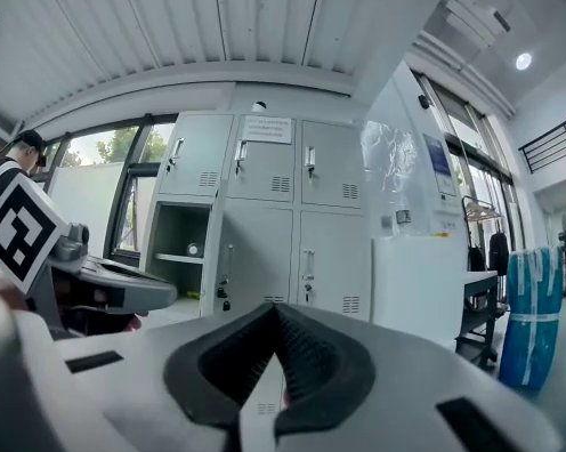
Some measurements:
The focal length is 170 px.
Input: Find the depth of the point at (360, 65). Use cm. Use a full sentence.
Output: The camera is separated from the point at (360, 65) by 112.9cm.
Input: whats closer to the camera the point at (339, 188) or the point at (139, 119)
Use a full sentence.
Output: Of the point at (339, 188) and the point at (139, 119), the shallower in depth is the point at (339, 188).
Input: Tell me how far into the scene the point at (163, 99) sits, measured from the camera. Use cm. Use a full sentence.
Output: The camera's distance to the point at (163, 99) comes out to 125.6cm.
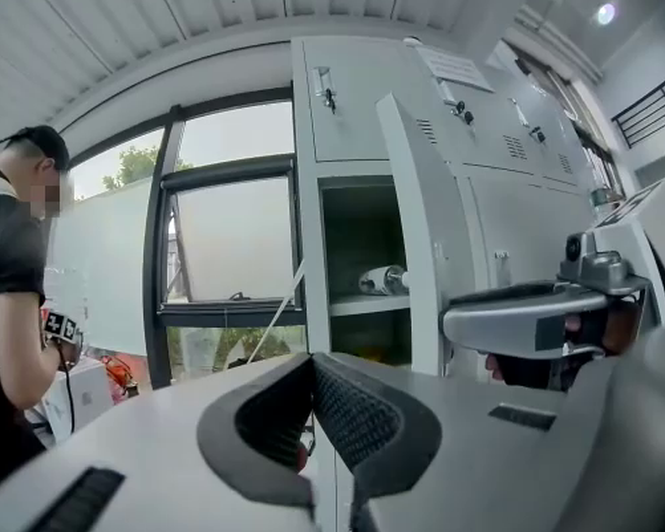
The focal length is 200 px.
Input: Find the depth of the point at (153, 137). Use cm. Use a full sentence.
Output: The camera is separated from the point at (153, 137) by 102.5cm.
Input: whats closer to the camera the point at (157, 170) or the point at (388, 183)
Use a full sentence.
Output: Of the point at (157, 170) and the point at (388, 183), the shallower in depth is the point at (388, 183).
Input: Tell me how far into the scene the point at (368, 232) sits, measured from the camera. Use cm. Use a full sentence.
Output: The camera's distance to the point at (368, 232) comes out to 66.1cm.
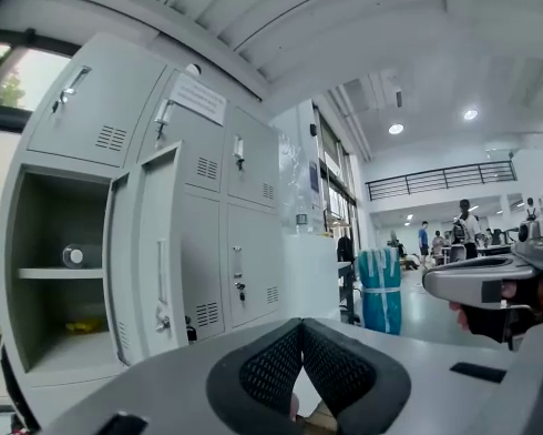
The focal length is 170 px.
Input: Find the depth of the point at (374, 103). Use cm. Use a full sentence.
Output: The camera is separated from the point at (374, 103) by 371.7cm.
Input: whats closer to the camera the point at (338, 186) or the point at (239, 148)
Use a full sentence.
Output: Of the point at (338, 186) and the point at (239, 148), the shallower in depth is the point at (239, 148).
Input: Tell me how far into the scene the point at (340, 202) sits, measured from the camera. Use cm. Use a full sentence.
Output: The camera's distance to the point at (340, 202) comes out to 379.2cm.
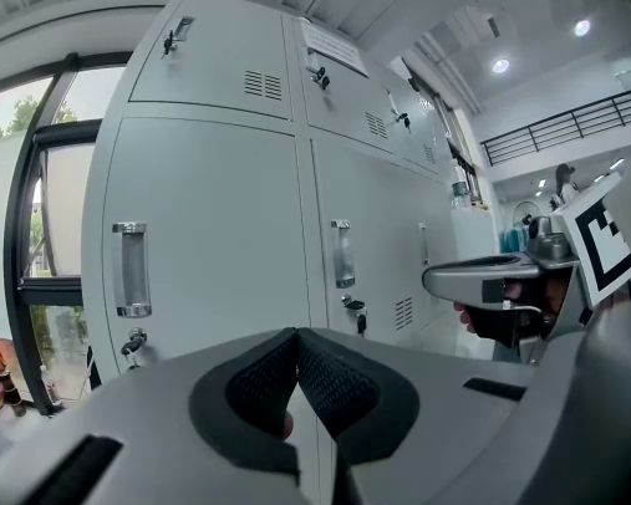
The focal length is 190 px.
Input: Find the depth of the point at (157, 270). Use cm. Use a full sentence.
Output: The camera is separated from the point at (157, 270) by 16.8cm.
Input: whats closer to the camera the point at (423, 331) or the point at (172, 189)
Use a full sentence.
Output: Of the point at (423, 331) and the point at (172, 189), the shallower in depth is the point at (172, 189).
Input: Tell me how far into the scene the point at (278, 74) sits, measured from the camera. Use cm. Use a full sentence.
Output: The camera's distance to the point at (278, 74) comes out to 26.0cm.
